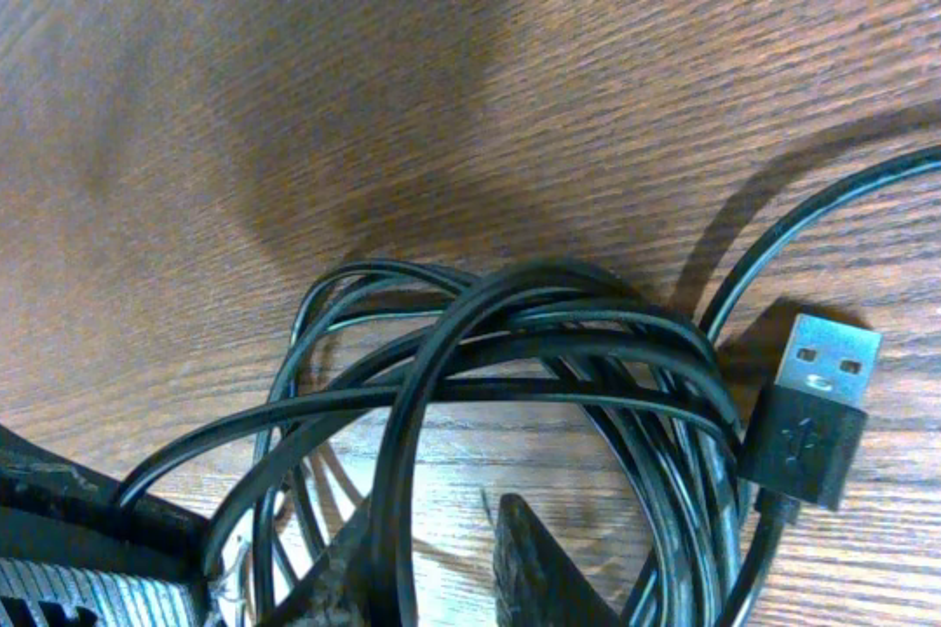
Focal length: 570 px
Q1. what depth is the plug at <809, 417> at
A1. 9.0 centimetres

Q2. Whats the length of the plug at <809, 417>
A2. 2.9 centimetres

